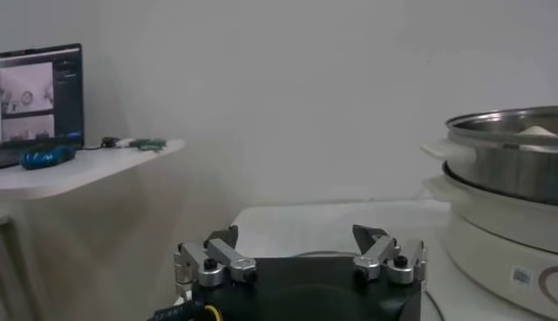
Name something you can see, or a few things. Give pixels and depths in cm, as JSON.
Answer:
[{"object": "steamer", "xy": [506, 167], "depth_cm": 32.5}]

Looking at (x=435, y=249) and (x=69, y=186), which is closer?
(x=69, y=186)

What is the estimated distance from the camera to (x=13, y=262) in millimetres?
988

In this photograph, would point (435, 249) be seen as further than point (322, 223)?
No

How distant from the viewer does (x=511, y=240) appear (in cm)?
34.5

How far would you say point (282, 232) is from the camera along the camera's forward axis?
616 millimetres

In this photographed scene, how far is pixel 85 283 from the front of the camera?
3.135 feet

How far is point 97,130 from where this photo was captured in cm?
82.1

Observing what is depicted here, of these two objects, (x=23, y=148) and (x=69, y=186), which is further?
(x=23, y=148)

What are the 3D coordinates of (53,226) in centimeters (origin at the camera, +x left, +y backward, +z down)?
(74.4, -92.4, 20.6)

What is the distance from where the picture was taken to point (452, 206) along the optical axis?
16.88 inches

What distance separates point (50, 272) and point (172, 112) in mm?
743

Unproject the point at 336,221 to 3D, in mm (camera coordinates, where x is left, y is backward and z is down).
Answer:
(-123, -640, 131)

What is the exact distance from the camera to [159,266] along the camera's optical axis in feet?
2.93

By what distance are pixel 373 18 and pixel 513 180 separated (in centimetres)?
46.8

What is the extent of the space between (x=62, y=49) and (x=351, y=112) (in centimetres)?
71.6

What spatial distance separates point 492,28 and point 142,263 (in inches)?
43.87

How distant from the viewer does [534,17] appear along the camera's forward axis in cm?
58.5
